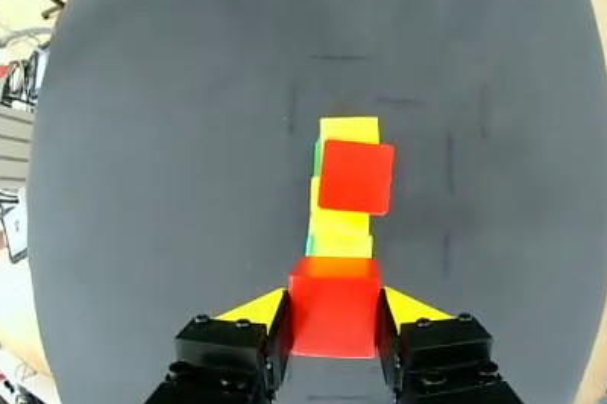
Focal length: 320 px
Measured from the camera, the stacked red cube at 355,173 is 5.2 in away.
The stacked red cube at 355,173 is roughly 1.2 in across.
